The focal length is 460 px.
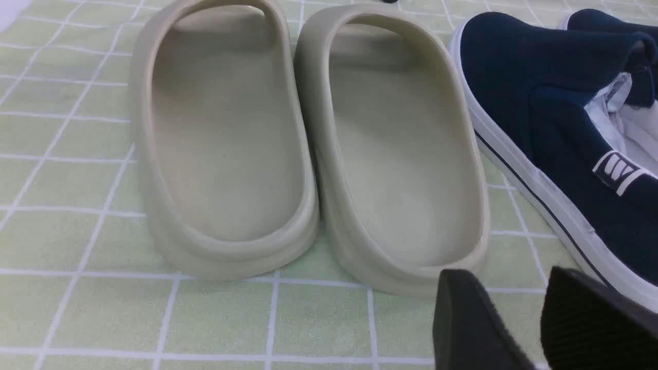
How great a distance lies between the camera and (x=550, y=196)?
268mm

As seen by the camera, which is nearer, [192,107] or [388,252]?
[388,252]

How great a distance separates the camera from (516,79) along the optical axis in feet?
0.98

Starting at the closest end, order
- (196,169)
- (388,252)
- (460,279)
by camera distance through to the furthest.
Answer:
(460,279)
(388,252)
(196,169)

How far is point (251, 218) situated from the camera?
241mm

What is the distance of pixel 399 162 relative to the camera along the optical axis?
0.28 metres

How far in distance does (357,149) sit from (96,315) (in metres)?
0.16

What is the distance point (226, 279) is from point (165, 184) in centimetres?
5.4

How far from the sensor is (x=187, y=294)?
0.22 metres

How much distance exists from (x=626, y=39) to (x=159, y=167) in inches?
10.18

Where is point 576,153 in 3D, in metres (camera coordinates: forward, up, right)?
(0.253, 0.020, 0.133)

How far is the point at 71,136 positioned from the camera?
0.935ft

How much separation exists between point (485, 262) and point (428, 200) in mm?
45

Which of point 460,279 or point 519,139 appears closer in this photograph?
point 460,279

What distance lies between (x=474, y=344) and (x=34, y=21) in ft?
1.39

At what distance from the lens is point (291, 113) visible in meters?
0.27

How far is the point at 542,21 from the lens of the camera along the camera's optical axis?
47.3cm

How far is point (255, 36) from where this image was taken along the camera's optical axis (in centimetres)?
33.5

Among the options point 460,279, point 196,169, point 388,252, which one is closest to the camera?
point 460,279

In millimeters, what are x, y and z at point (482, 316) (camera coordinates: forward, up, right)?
(93, -25, 30)

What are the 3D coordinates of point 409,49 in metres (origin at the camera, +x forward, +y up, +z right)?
(0.307, 0.094, 0.052)

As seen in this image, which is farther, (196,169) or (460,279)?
(196,169)

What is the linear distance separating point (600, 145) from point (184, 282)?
0.22 metres
